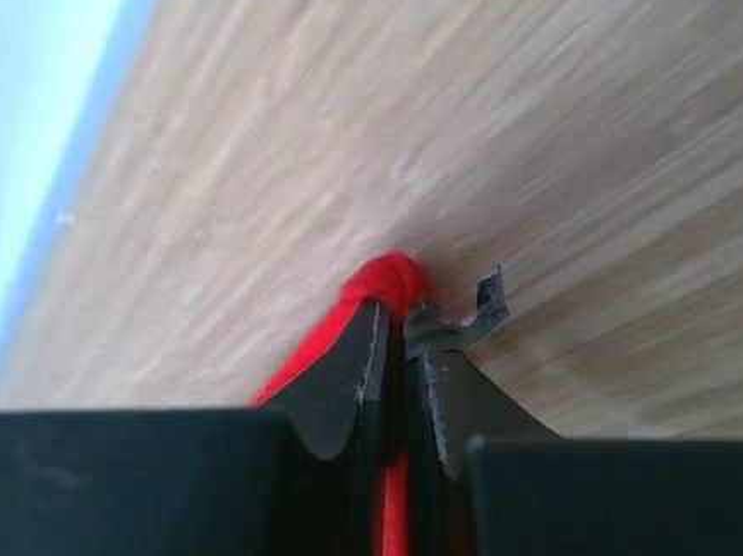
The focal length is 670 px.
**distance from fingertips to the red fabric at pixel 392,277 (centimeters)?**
1.0

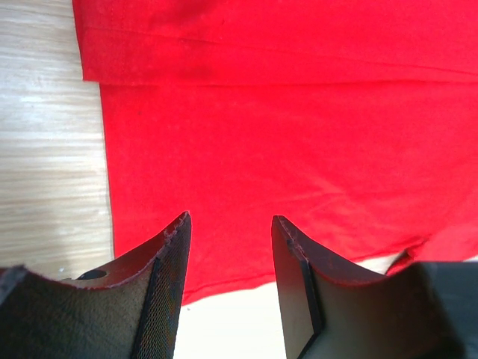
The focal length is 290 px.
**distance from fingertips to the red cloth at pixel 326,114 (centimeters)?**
13.5

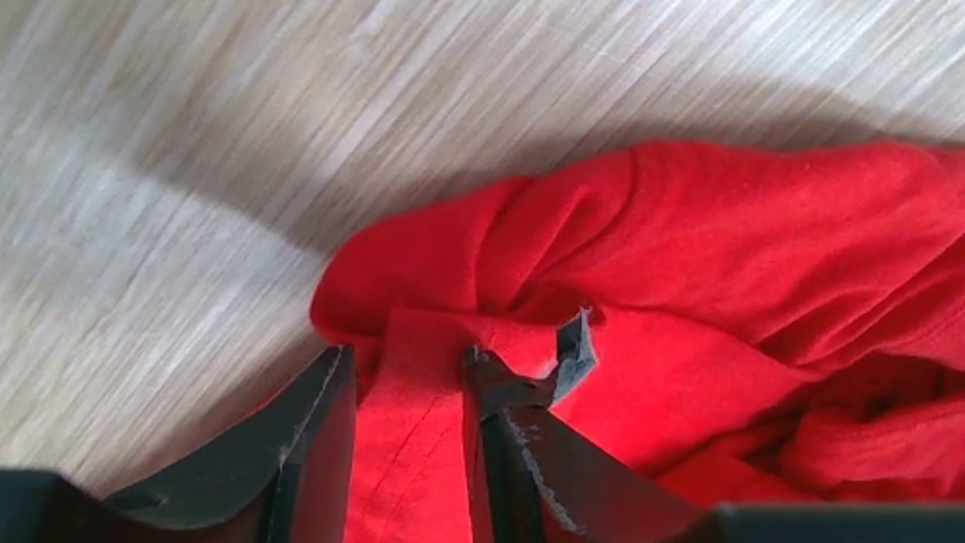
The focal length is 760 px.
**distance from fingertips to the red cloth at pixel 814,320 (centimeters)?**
11.8

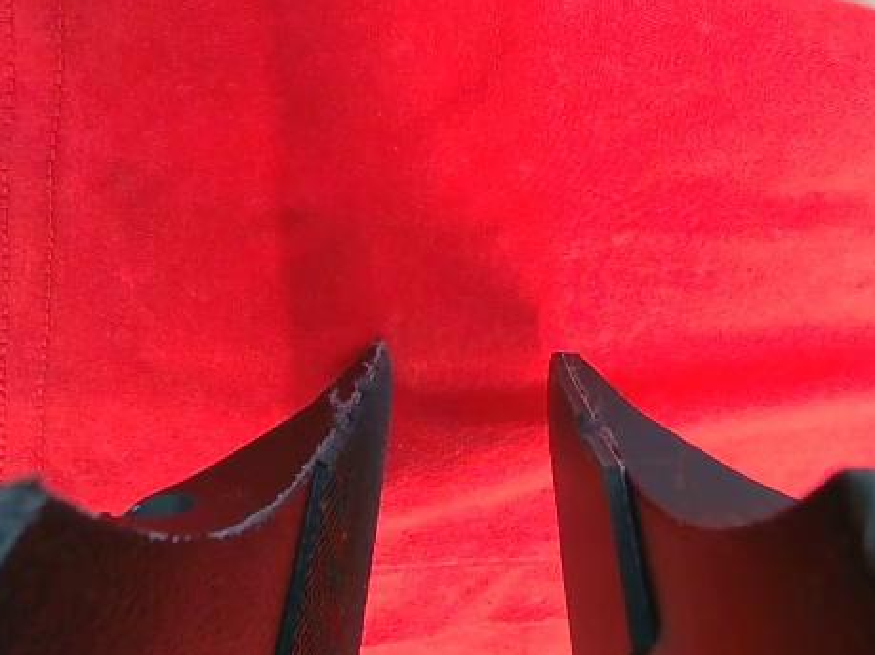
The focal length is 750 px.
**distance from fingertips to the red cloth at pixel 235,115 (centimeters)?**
6.4

